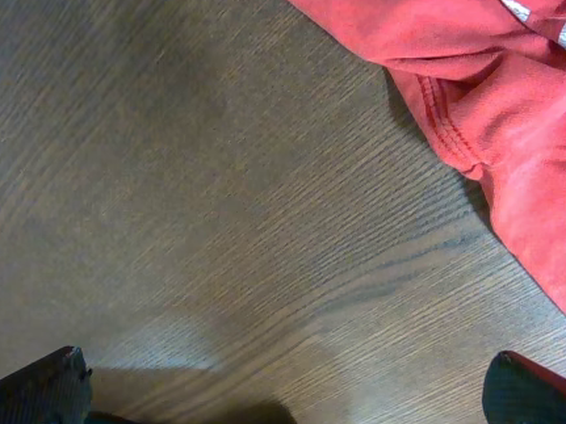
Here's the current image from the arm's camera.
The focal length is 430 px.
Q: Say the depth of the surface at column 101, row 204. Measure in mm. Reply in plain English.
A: From the lens, the surface at column 101, row 204 is about 245 mm away.
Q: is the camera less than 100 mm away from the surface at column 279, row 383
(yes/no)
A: No.
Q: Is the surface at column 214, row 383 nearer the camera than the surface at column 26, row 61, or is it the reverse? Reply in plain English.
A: Comparing the surface at column 214, row 383 and the surface at column 26, row 61, the smaller distance from the camera belongs to the surface at column 26, row 61.
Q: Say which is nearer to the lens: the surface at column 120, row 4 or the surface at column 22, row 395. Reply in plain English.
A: Weighing the surface at column 120, row 4 against the surface at column 22, row 395 for camera distance, the nearer is the surface at column 22, row 395.
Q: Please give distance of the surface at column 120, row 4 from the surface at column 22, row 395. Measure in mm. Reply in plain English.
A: Going straight from the surface at column 120, row 4 to the surface at column 22, row 395 covers 186 mm.
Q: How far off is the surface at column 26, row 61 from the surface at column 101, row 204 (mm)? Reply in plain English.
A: The actual distance between the surface at column 101, row 204 and the surface at column 26, row 61 is close to 83 mm.
